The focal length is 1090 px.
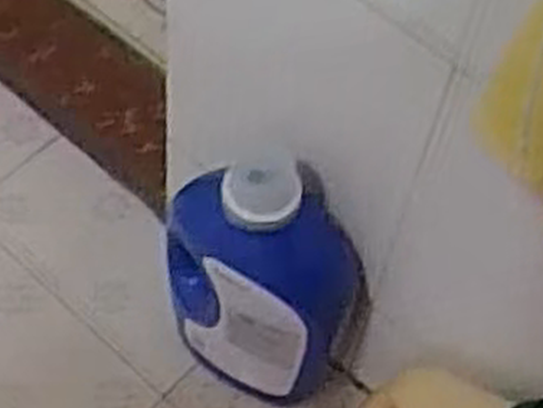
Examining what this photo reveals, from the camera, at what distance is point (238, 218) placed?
84.6cm

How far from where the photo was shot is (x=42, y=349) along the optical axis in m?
1.082

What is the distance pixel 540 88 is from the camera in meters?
0.529

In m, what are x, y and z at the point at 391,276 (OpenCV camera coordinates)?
(0.098, 0.059, 0.911)

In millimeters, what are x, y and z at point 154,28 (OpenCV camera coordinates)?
(-127, -191, 1172)

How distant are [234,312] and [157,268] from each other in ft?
0.759

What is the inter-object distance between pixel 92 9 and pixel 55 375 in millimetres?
437

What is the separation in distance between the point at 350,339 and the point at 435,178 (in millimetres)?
262

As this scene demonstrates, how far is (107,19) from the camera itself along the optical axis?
1.231m

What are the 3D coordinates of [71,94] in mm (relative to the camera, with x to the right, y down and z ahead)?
(-224, -123, 1202)

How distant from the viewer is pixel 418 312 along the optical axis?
89.7 cm

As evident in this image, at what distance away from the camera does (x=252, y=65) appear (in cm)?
97.1

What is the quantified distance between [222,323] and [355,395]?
0.154 m

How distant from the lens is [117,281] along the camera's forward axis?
113.0 centimetres

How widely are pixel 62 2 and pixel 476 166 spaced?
2.278 feet

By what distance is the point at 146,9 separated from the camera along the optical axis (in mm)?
1188

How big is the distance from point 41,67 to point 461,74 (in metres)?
0.677

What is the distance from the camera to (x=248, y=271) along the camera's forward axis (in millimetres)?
875
